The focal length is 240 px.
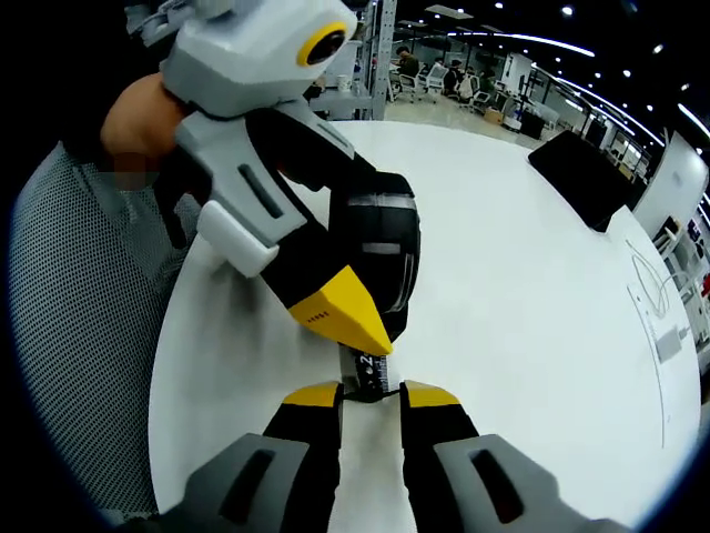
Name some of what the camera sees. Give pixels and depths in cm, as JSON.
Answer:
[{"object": "case", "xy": [383, 250], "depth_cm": 9.8}, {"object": "blade", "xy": [366, 376], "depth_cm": 12.0}]

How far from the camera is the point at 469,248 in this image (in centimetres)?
20.1

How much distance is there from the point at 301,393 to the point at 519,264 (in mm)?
214

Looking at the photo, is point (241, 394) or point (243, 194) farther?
point (241, 394)

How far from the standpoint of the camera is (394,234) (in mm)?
98

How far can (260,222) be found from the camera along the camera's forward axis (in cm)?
7.7

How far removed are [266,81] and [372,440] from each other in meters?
0.184

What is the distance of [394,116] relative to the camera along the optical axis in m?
2.798

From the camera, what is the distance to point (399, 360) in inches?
5.45

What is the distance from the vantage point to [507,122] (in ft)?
10.881

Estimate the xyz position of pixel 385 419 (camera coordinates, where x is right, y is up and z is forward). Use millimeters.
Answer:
(12, -84, 116)

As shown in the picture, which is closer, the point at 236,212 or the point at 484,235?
the point at 236,212

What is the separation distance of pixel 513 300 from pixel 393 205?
141 mm

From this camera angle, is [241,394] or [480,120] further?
[480,120]

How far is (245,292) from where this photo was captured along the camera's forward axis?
0.162m

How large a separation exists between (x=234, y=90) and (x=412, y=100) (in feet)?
15.613

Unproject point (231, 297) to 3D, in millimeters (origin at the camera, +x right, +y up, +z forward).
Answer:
(-101, -19, 159)

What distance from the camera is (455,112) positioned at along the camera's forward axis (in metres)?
3.375
